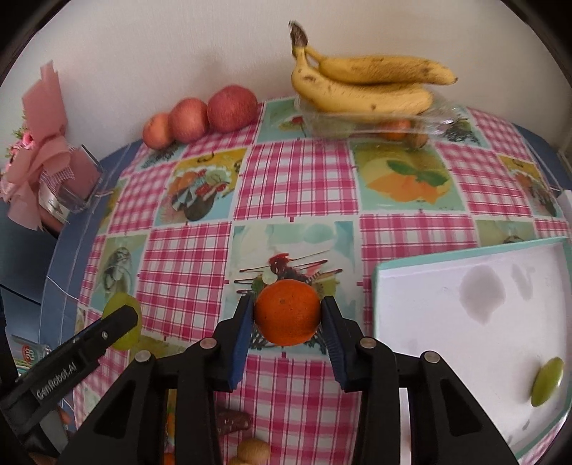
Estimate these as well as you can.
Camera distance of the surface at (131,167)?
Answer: 34.0 centimetres.
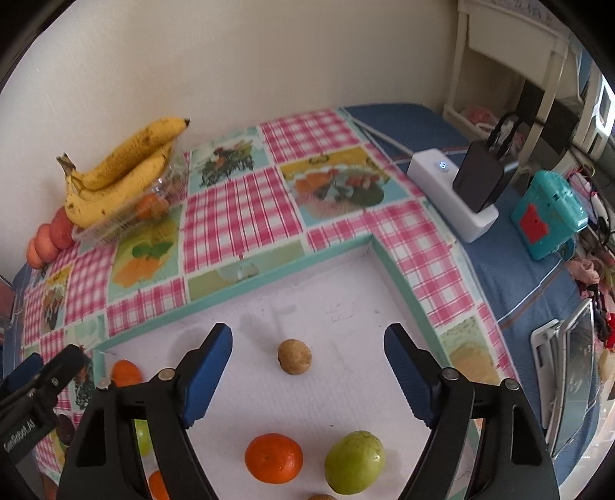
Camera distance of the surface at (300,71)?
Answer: 28.1 centimetres.
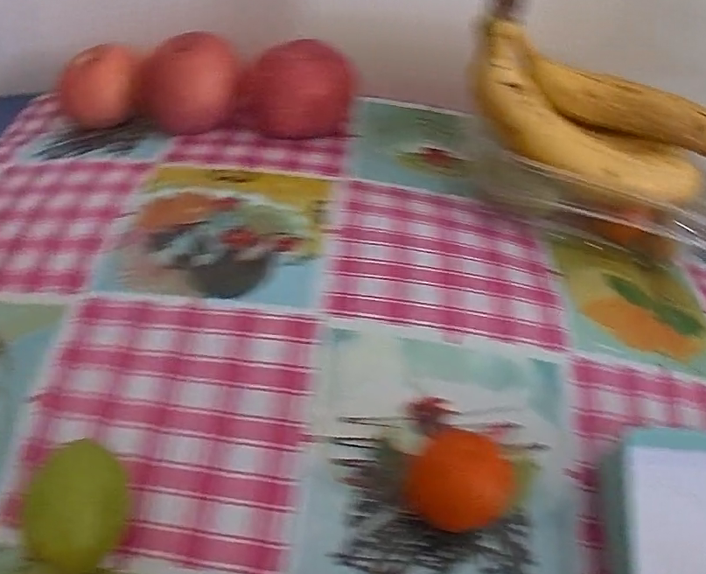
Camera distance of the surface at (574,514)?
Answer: 20.2 centimetres.
